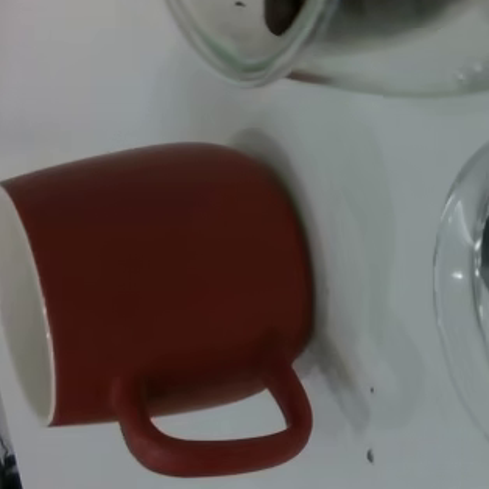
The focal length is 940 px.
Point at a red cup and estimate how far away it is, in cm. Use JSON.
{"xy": [153, 276], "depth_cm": 29.0}
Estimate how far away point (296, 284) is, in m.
0.317
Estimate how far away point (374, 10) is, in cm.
15.1
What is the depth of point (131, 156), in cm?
31.7
